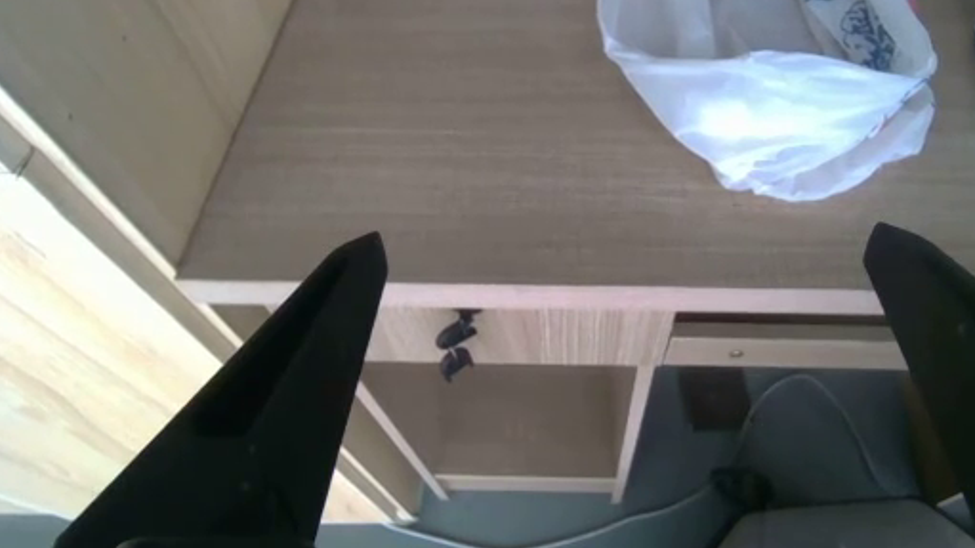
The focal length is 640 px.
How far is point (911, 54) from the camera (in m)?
0.409
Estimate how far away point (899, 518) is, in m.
0.953
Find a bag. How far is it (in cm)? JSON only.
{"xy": [766, 37], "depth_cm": 50.1}
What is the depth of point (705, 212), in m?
0.412
